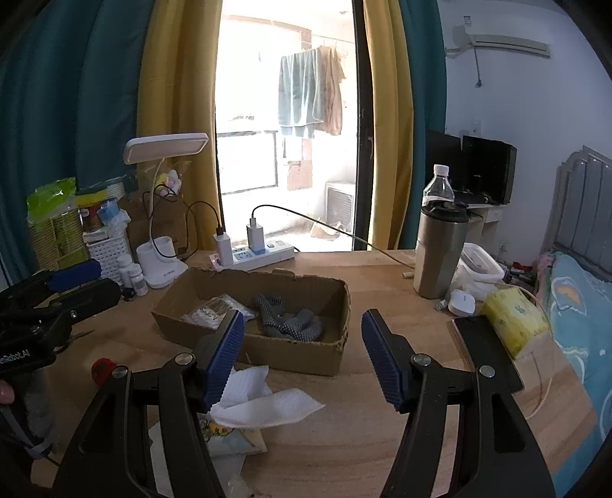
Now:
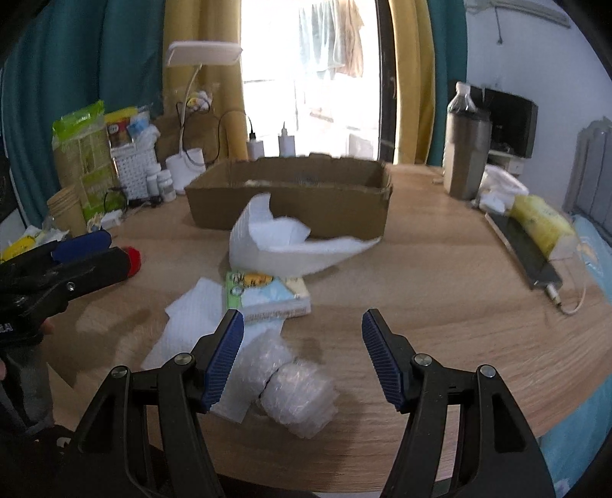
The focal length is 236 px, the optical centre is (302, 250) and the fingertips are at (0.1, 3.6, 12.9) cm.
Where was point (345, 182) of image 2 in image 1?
[307, 305]
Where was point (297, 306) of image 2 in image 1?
[254, 450]
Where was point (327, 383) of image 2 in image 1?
out of view
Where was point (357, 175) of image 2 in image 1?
[319, 296]
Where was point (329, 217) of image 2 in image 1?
[286, 359]
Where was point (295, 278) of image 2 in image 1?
[252, 429]
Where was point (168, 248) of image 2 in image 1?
[139, 357]
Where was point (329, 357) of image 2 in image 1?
[281, 486]
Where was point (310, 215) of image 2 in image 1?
[269, 355]
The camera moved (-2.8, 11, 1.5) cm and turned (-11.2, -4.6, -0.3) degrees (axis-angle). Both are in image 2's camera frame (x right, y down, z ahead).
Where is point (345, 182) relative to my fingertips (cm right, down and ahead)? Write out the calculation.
In image 1: (307, 305)
Lens distortion: small
With the camera's turn undone = (307, 305) rotated by (11.2, 4.6, 0.3) degrees = (326, 258)
Parallax in y = 258 - 182 = 76 px
Pixels from centre = 258 - 250 = 8 px
Depth = (focal length * move down - pixels from centre * move ahead) / parallax = (236 * 11 - 8 * 1.5) / 76 = (2596 - 12) / 76 = 2584 / 76 = 34.0 cm
Right of the camera ≈ 6.4 cm
Down from the camera ≈ -10.2 cm
Offset = (right, down, depth) - fingertips = (6.4, -10.2, 34.0) - (0.1, 3.6, 12.9) = (6.3, -13.8, 21.1) cm
Between the fingers? no
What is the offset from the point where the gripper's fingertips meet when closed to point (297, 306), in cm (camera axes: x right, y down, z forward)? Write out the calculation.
In image 1: (254, 450)
Lens distortion: too large to triangulate
Depth by eye ≈ 18.2 cm
Right of the camera = (x - centre x) * depth / focal length = (297 - 302) * 18.2 / 236 = -0.4 cm
Down from the camera = (y - centre y) * depth / focal length = (306 - 250) * 18.2 / 236 = 4.3 cm
Offset = (right, down, depth) - fingertips = (-0.4, 4.3, 18.2) - (0.1, 3.6, 12.9) = (-0.5, 0.7, 5.3) cm
Between the fingers? no
